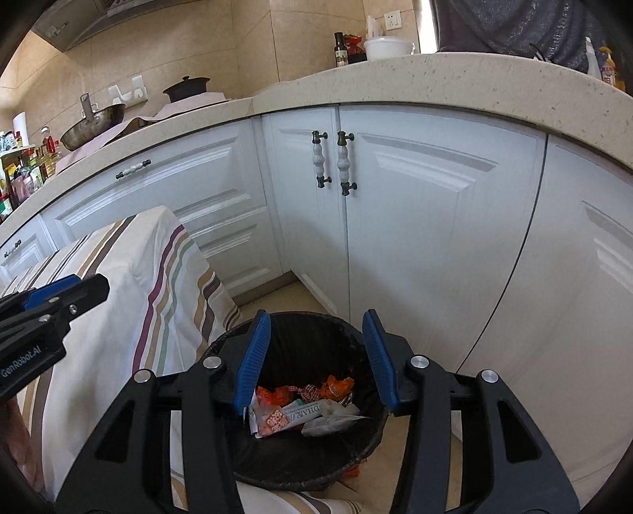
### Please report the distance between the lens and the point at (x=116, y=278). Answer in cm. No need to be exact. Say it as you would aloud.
Twenty-one centimetres.

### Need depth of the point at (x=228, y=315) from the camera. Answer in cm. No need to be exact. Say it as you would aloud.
Sixty-one centimetres.

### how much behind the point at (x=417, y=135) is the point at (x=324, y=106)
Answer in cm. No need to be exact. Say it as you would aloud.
Thirteen centimetres.

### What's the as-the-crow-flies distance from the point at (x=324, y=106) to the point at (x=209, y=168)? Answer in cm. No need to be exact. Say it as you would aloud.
Forty-three centimetres.

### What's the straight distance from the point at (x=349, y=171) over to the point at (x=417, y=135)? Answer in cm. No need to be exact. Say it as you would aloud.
Seventeen centimetres.

